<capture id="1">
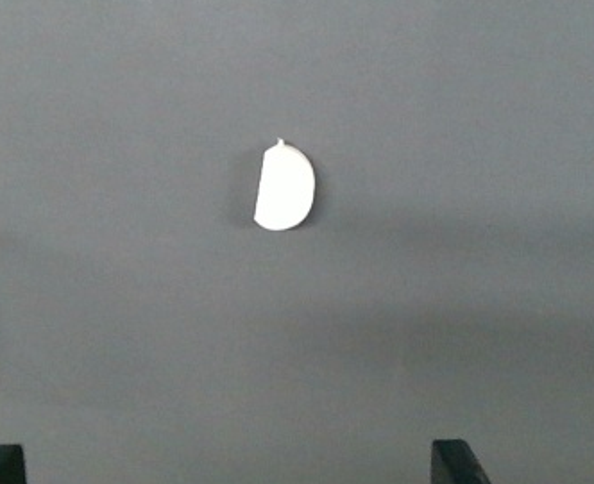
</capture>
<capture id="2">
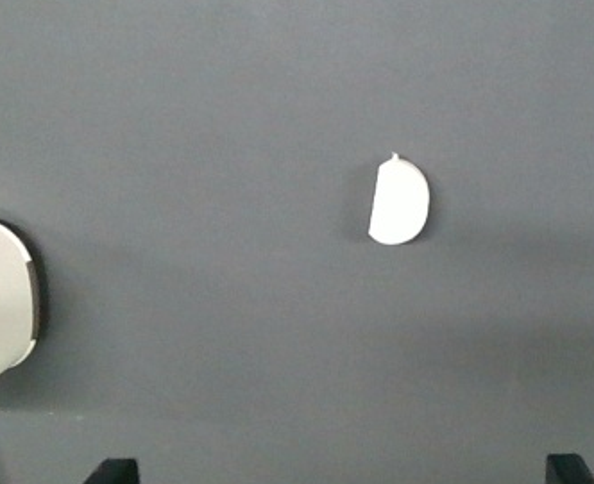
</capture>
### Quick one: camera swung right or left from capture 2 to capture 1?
right

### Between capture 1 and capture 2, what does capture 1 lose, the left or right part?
left

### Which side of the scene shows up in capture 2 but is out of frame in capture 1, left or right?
left

